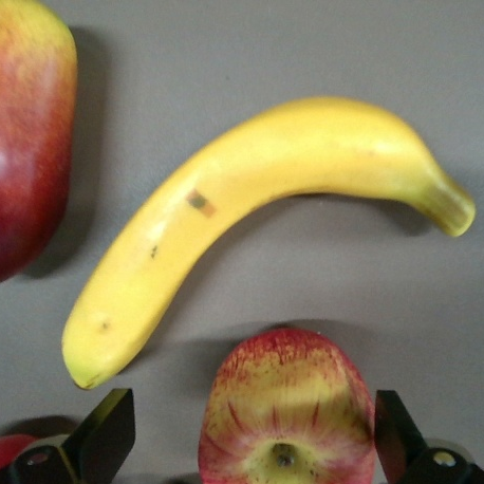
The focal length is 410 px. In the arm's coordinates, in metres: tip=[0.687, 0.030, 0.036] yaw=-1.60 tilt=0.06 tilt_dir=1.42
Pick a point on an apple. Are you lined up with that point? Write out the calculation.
Apple: pixel (287, 438)
Spot straight below the gripper: (254, 413)
Offset right in the picture ~ 0.015 m
Offset up in the picture ~ 0.002 m
Picture right, in the arm's axes = (cos(yaw), sin(yaw)) = (cos(-1.60), sin(-1.60)) = (-0.029, -1.000)
Picture up, in the arm's axes = (-sin(yaw), cos(yaw)) = (1.000, -0.029)
Move = offset right * picture right + offset up * picture up = 0.015 * (-0.029, -1.000) + 0.002 * (1.000, -0.029) = (0.002, -0.015) m
Goal = tip + move = (0.687, 0.030) + (0.002, -0.015) = (0.689, 0.015) m
Length of the move = sqrt(0.002**2 + (-0.015)**2) = 0.015 m
Lined up (within 0.02 m)? 0.015 < 0.02, so yes
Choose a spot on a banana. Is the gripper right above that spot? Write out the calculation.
Banana: pixel (313, 145)
Spot straight below the gripper: (254, 413)
Offset right in the picture ~ 0.025 m
Offset up in the picture ~ 0.104 m
Picture right, in the arm's axes = (cos(yaw), sin(yaw)) = (cos(-1.60), sin(-1.60)) = (-0.029, -1.000)
Picture up, in the arm's axes = (-sin(yaw), cos(yaw)) = (1.000, -0.029)
Move = offset right * picture right + offset up * picture up = 0.025 * (-0.029, -1.000) + 0.104 * (1.000, -0.029) = (0.103, -0.028) m
Goal = tip + move = (0.687, 0.030) + (0.103, -0.028) = (0.790, 0.002) m
Length of the move = sqrt(0.103**2 + (-0.028)**2) = 0.107 m
Lined up (within 0.02 m)? 0.107 >= 0.02, so no
